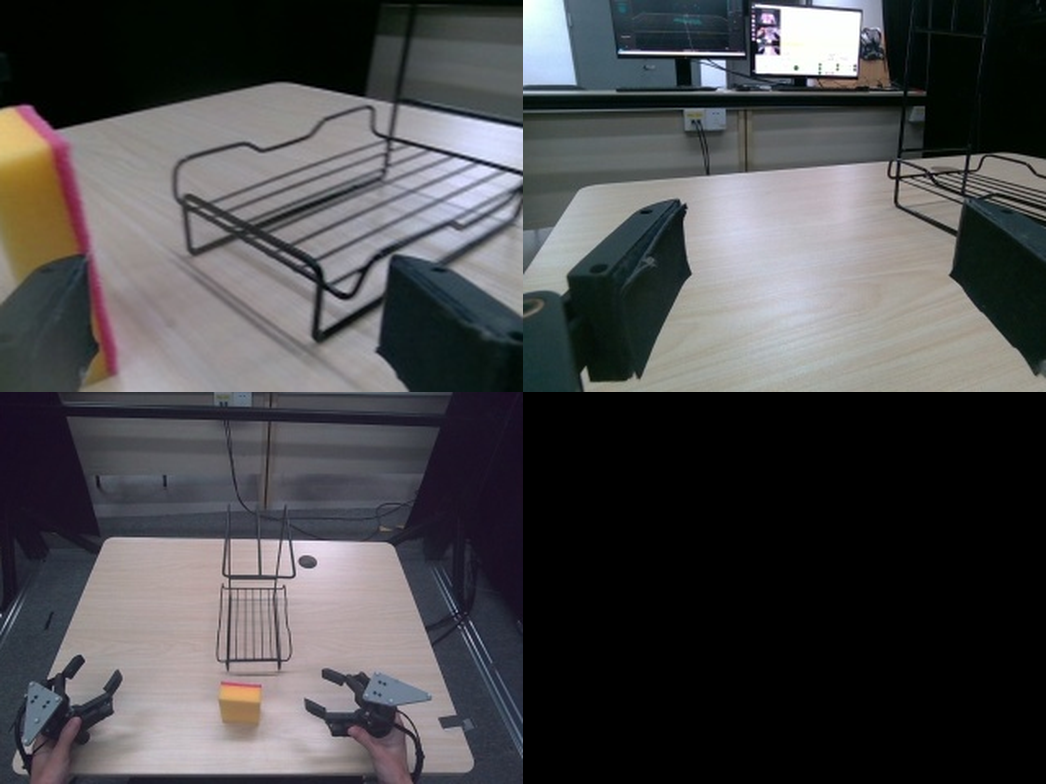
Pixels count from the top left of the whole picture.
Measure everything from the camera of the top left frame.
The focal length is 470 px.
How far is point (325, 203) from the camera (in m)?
0.35
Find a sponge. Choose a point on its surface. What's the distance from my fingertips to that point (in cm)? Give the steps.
Where the fingertips would meet: at (234, 282), depth ≈ 11.2 cm
Sponge: at (22, 203), depth ≈ 15.8 cm
Ahead = object depth - fingertip depth = 15.8 - 11.2 = 4.6 cm
Right of the fingertips ≈ -6.8 cm
Down from the fingertips ≈ -2.4 cm
Distance = √(ahead² + right² + down²) = √(4.6² + (-6.8)² + (-2.4)²) = 8.6 cm
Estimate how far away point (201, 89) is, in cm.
110.9
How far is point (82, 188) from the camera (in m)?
0.41
